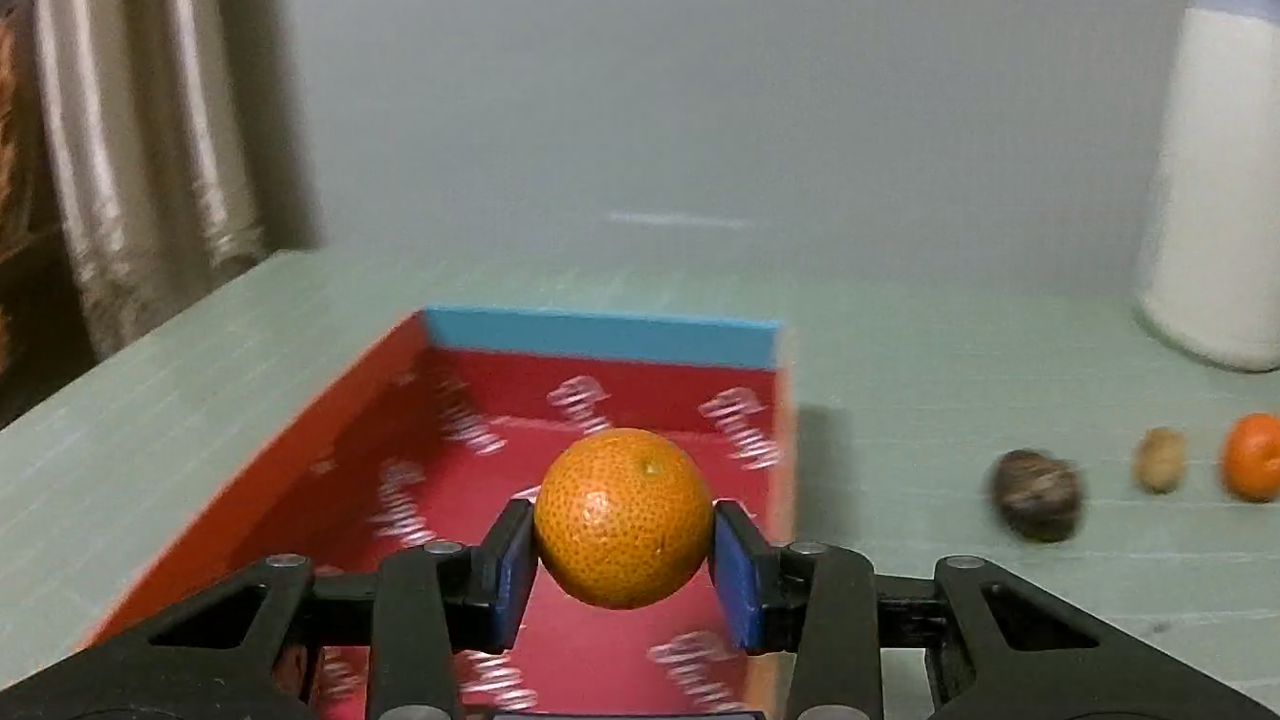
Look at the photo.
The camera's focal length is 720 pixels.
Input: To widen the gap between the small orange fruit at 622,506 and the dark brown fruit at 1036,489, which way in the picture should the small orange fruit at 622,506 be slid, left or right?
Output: left
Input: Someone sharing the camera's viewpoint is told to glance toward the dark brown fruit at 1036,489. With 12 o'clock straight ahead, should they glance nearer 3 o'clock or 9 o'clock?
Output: 3 o'clock
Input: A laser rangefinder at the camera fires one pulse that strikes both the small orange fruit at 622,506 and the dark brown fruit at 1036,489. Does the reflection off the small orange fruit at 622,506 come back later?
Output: no
